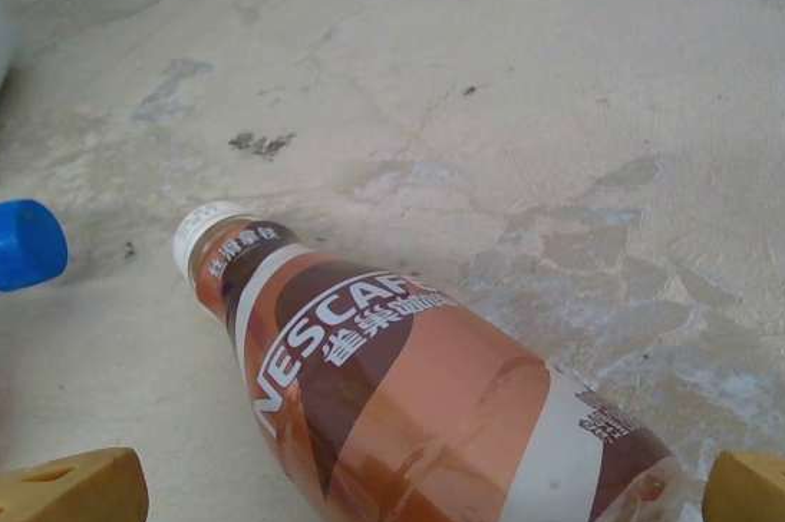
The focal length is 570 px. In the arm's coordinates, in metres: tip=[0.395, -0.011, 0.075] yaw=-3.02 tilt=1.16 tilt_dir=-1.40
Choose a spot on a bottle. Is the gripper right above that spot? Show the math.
Bottle: pixel (482, 485)
Where the gripper would land: (424, 478)
Offset right in the picture ≈ 0.010 m
Offset up in the picture ≈ -0.002 m
Picture right, in the arm's axes = (cos(yaw), sin(yaw)) = (cos(-3.02), sin(-3.02)) = (-0.993, -0.121)
Picture up, in the arm's axes = (-sin(yaw), cos(yaw)) = (0.121, -0.993)
Move = offset right × picture right + offset up × picture up = 0.010 × (-0.993, -0.121) + (-0.002) × (0.121, -0.993) = (-0.010, 0.001) m
Goal = tip + move = (0.395, -0.011) + (-0.010, 0.001) = (0.385, -0.010) m
Length of the move = √((-0.010)² + 0.001²) = 0.010 m
Lined up (within 0.02 m)? 0.010 < 0.02, so yes
